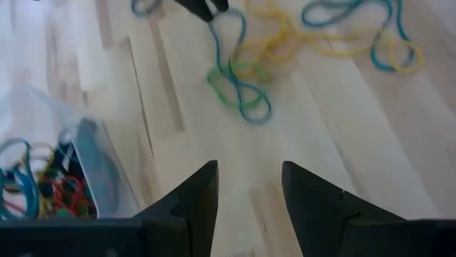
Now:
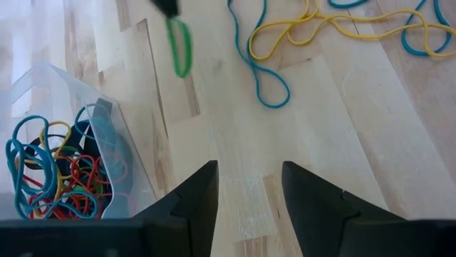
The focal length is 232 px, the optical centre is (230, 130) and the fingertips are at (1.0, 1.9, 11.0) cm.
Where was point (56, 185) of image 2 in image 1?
[38, 209]
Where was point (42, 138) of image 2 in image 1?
[23, 162]
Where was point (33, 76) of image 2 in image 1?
[13, 99]
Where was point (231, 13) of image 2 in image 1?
[211, 33]
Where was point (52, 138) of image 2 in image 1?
[34, 161]
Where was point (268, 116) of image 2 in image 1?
[250, 130]
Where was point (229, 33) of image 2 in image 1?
[210, 52]
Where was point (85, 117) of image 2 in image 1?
[68, 138]
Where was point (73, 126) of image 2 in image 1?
[56, 148]
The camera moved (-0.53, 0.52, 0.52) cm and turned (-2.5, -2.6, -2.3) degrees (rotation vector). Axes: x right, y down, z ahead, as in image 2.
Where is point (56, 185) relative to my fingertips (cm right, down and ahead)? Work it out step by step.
Match in image 1: (38, 209)
Lens distortion: small
With the camera's turn undone = (38, 209) rotated by (2.5, 2.6, 2.3) degrees = (55, 188)
Parallax in y = 188 − 185 = 3 px, too small to triangulate
Estimated depth ≈ 22.8 cm
Right of the camera ≈ -17.3 cm
Down from the camera ≈ 5.4 cm
Offset = (right, down, depth) − fingertips = (-17.3, 5.4, 22.8) − (1.0, 1.9, 11.0) = (-18.3, 3.5, 11.8) cm
Between the fingers? no
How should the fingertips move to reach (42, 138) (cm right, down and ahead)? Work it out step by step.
Match in image 1: (23, 162)
Lens distortion: small
With the camera's turn undone = (23, 162) rotated by (2.5, 2.6, 2.3) degrees = (41, 143)
Parallax in y = 143 − 138 = 5 px, too small to triangulate
Estimated depth ≈ 23.4 cm
Right of the camera ≈ -19.2 cm
Down from the camera ≈ 0.8 cm
Offset = (right, down, depth) − fingertips = (-19.2, 0.8, 23.4) − (1.0, 1.9, 11.0) = (-20.2, -1.1, 12.4) cm
Between the fingers? no
